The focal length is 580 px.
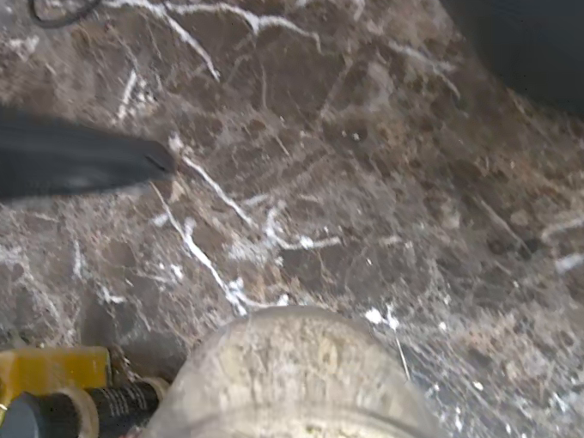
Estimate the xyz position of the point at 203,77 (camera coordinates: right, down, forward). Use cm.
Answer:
(-6.6, -9.9, 43.8)

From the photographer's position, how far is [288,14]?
1.332 feet

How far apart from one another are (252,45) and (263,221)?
0.401 ft

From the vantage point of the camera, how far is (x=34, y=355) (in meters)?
0.386

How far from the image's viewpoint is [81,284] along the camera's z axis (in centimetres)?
47.0

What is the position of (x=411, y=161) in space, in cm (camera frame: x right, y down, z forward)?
(7.2, -3.2, 34.3)

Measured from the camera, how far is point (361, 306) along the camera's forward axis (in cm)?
34.5

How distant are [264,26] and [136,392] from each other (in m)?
0.251

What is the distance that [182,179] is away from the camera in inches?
17.01

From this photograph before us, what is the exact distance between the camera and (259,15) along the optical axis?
419mm

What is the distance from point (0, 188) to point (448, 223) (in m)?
0.237

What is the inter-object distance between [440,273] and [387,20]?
0.505ft

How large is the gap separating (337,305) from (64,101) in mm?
317

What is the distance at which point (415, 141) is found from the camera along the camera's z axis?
1.130 feet

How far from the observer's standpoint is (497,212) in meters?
0.314

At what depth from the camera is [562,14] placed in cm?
20.2

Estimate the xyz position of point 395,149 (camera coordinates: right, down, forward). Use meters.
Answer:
(0.063, -0.039, 0.350)
